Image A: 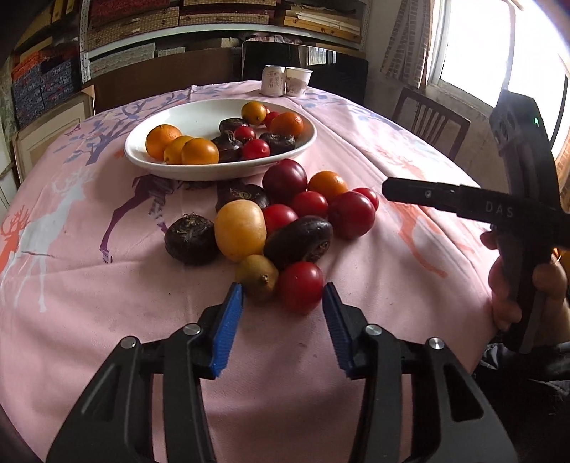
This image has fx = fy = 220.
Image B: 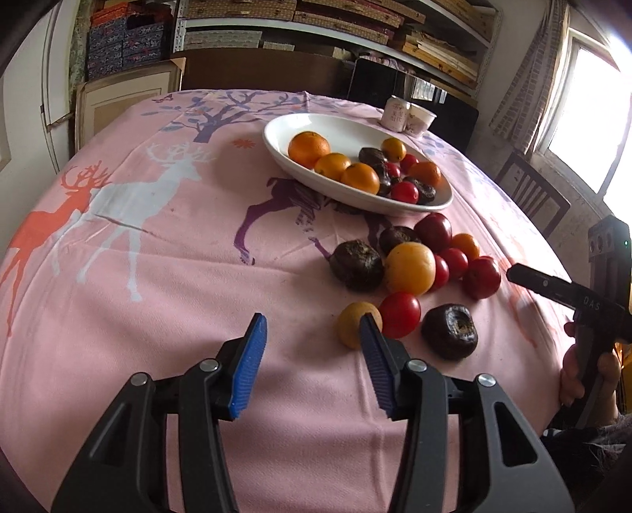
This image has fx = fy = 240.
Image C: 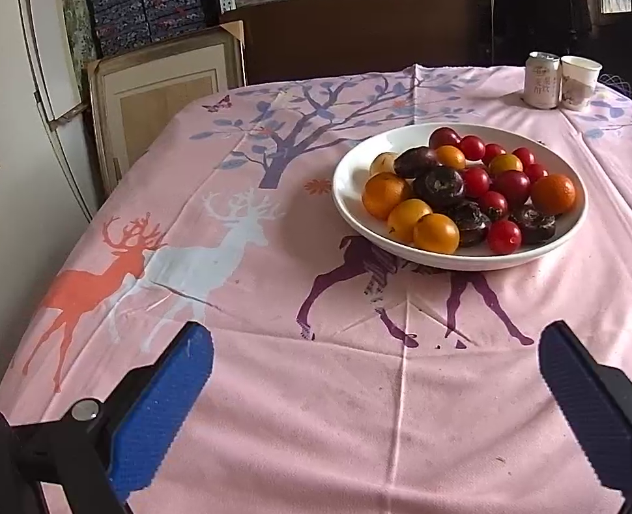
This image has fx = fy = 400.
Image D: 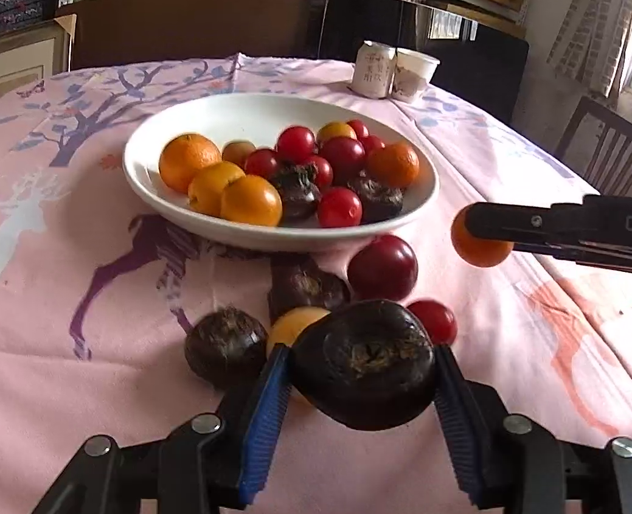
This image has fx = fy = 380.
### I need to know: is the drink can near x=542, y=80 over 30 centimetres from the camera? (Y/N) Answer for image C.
Y

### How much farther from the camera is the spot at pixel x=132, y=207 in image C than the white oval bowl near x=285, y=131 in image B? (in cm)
17.5 centimetres

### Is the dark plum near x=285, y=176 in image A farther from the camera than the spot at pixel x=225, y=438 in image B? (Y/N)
Y

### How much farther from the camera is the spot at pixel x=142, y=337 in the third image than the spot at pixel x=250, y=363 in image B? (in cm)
21.9 centimetres

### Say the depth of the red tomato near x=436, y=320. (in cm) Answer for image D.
about 18.0 centimetres

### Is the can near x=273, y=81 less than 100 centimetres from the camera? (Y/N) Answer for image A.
Y

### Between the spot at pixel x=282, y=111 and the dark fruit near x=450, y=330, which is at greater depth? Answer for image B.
the spot at pixel x=282, y=111

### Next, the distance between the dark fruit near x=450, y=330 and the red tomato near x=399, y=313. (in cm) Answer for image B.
about 4.2 centimetres

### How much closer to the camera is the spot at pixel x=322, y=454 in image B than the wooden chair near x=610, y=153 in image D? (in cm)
64.6 centimetres

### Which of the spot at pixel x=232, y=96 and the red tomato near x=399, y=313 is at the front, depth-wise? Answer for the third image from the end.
the red tomato near x=399, y=313

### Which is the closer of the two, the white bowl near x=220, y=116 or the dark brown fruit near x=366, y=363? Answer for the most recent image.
the dark brown fruit

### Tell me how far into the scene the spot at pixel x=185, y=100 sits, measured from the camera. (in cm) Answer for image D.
about 46.3 centimetres

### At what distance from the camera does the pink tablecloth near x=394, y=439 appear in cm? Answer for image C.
about 22.4 centimetres

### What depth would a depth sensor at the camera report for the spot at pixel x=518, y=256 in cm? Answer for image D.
about 27.5 centimetres

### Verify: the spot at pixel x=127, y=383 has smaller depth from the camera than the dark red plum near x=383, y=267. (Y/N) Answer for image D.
Y

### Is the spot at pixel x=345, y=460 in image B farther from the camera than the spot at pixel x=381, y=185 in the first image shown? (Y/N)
N

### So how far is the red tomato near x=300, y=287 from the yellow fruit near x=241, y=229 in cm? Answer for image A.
about 4.8 centimetres

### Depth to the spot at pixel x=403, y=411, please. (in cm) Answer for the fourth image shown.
about 9.9 centimetres

